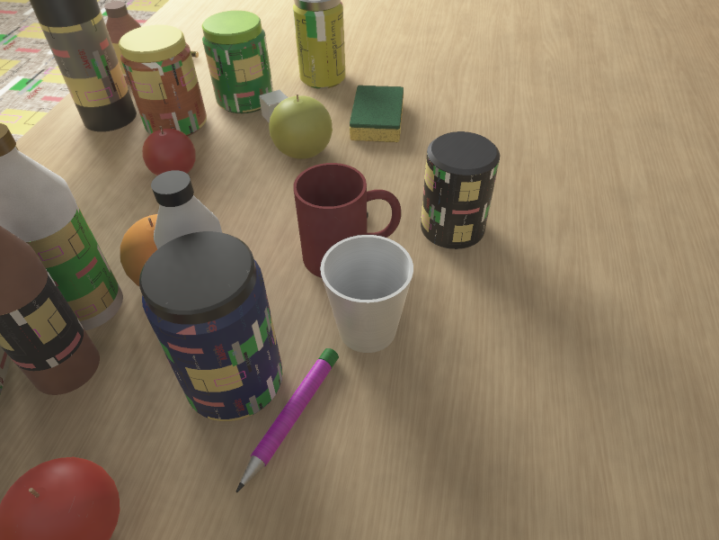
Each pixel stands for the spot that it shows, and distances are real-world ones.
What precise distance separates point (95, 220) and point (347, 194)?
0.314 meters

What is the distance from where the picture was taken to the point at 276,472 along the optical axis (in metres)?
0.444

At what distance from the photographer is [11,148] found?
1.392 ft

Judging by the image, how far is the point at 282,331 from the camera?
54.1 centimetres

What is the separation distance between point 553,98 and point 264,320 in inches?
24.68

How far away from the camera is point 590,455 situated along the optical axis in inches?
17.68

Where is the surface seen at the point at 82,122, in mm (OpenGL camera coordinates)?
(-410, 217, -808)

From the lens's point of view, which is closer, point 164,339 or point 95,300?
point 164,339

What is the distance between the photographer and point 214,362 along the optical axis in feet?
1.327

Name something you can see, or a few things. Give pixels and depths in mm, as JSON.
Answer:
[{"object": "jar", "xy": [213, 323], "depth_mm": 380}, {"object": "marker", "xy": [288, 415], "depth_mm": 462}, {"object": "cup", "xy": [367, 279], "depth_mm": 533}]

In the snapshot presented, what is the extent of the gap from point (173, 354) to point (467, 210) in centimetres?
32.4

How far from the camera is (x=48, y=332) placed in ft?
1.468

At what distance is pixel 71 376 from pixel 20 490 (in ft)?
0.443

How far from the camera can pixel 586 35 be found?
97.6 centimetres

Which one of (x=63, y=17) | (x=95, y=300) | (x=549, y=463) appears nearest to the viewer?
(x=549, y=463)

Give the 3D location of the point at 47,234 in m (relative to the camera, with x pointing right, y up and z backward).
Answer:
(-0.262, 0.030, -0.459)

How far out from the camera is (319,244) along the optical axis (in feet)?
1.807

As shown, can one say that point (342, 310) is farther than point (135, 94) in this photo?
No
